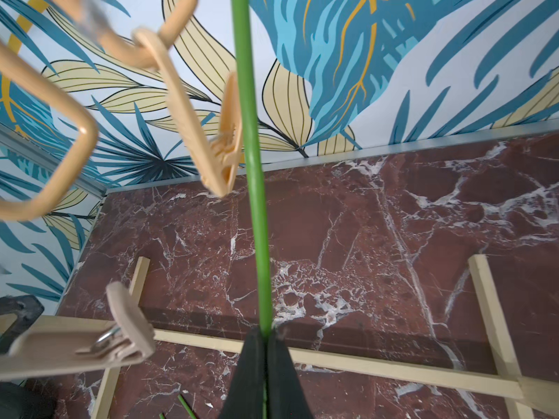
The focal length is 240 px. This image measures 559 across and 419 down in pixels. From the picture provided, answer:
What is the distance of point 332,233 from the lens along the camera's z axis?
427mm

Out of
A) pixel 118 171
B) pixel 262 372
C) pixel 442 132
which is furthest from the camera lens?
pixel 118 171

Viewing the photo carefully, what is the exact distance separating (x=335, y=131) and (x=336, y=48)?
14.9cm

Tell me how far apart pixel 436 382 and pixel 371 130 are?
37.0cm

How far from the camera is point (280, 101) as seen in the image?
0.42 metres

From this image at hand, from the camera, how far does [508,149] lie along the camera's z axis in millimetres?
401

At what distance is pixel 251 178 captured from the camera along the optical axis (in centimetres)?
6.3

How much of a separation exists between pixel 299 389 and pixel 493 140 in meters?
0.52

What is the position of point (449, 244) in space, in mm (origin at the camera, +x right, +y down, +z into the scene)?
(248, 48, 368)

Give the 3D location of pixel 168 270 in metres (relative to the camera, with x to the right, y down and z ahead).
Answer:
(-0.243, 0.124, 0.497)

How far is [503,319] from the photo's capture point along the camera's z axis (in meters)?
0.30

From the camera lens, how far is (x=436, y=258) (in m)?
0.36

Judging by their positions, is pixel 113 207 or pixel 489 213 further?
pixel 113 207

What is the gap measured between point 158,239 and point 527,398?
0.61 metres

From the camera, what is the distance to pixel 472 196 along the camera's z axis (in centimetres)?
38.7

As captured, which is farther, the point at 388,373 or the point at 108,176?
the point at 108,176

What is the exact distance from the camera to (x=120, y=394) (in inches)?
16.24
